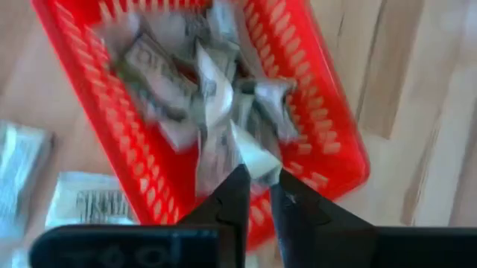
Prompt: How far do I need to slide sideways to line up with the packet at (x=25, y=141)?
Response: 12.9 cm to the left

Prompt: Are the gripper and the basket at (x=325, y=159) aligned to within 1.8 cm?
Response: no

Prompt: How much distance separates the camera from the packet at (x=25, y=141)?
Response: ~13.2 cm

Prompt: Camera-to-basket range?
Response: ~14.5 cm

